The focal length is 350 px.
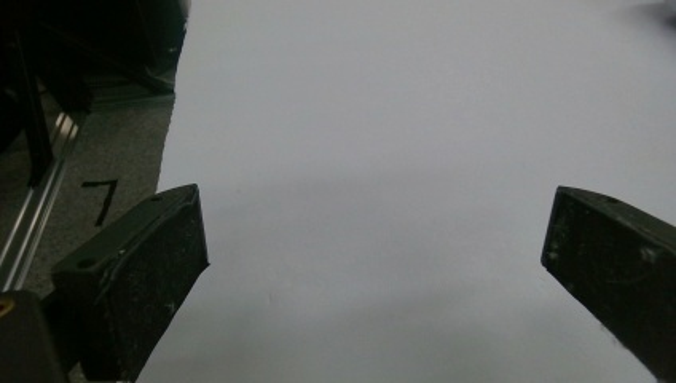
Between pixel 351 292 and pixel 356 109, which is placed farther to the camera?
pixel 356 109

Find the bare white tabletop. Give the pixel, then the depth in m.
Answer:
(383, 120), 0.219 m

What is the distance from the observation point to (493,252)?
0.160 metres

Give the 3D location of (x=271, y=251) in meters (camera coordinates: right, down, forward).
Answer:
(-0.031, 0.028, 0.161)

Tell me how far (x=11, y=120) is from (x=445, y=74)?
1.223 metres

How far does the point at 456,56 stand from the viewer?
266 millimetres

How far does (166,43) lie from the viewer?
102.4 centimetres

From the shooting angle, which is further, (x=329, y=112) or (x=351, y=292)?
(x=329, y=112)

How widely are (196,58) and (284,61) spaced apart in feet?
0.223

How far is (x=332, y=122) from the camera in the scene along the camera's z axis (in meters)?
0.218

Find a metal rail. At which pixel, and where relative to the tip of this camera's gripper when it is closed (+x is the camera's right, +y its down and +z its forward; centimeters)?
(31, 208), offset (-74.3, 3.7, 70.8)

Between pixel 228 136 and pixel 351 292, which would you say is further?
pixel 228 136

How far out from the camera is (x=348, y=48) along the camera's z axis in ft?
0.891

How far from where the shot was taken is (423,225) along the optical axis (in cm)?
17.0

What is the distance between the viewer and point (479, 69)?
0.255 meters

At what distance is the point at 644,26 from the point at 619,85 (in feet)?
0.319

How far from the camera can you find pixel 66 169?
90.6 centimetres

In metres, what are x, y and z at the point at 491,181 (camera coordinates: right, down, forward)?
(0.083, -0.006, 0.187)

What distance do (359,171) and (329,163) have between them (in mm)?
18
